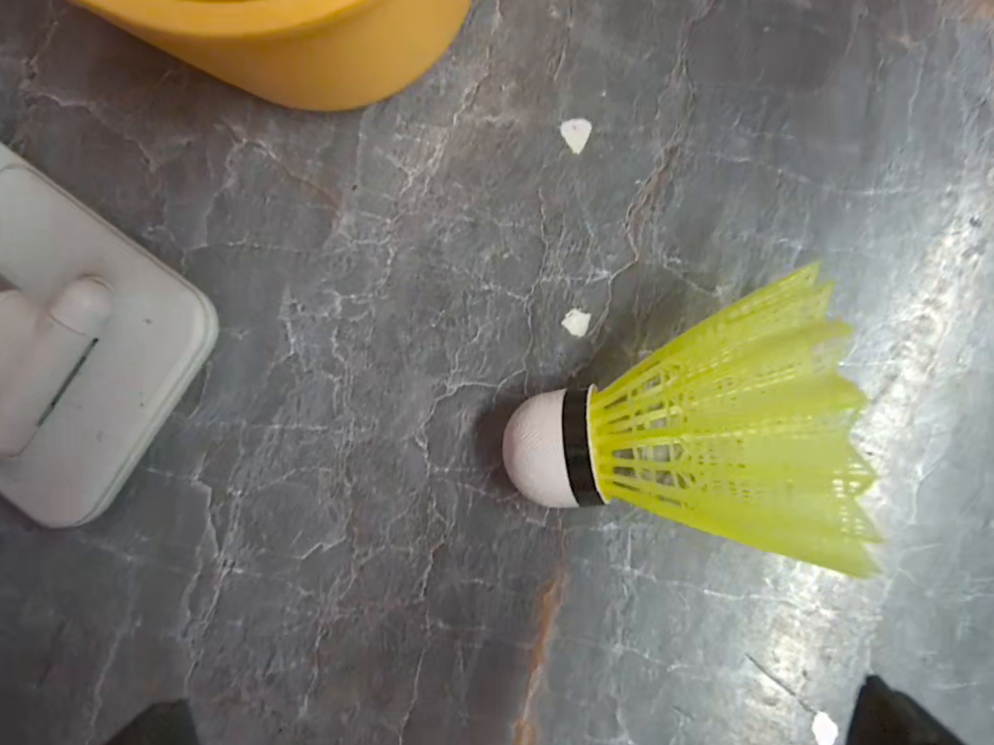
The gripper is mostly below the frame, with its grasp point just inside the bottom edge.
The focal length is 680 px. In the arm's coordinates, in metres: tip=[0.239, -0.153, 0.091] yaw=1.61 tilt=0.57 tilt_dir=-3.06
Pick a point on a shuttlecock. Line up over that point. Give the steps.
Shuttlecock: pixel (720, 425)
Where the gripper would land: (534, 586)
Gap right in the image ≈ 0.040 m
Gap up in the image ≈ 0.038 m
Image right, in the arm's axes = (cos(yaw), sin(yaw)) = (cos(1.61), sin(1.61)) = (-0.039, 0.999)
Image up, in the arm's axes = (-sin(yaw), cos(yaw)) = (-0.999, -0.039)
Move = gap right × image right + gap up × image up = 0.040 × (-0.039, 0.999) + 0.038 × (-0.999, -0.039) = (-0.040, 0.038) m
New position = tip + move = (0.239, -0.153) + (-0.040, 0.038) = (0.199, -0.115) m
Length of the move = √((-0.040)² + 0.038²) = 0.055 m
Lined up before the move (within 0.02 m)? 0.055 ≥ 0.02, so no
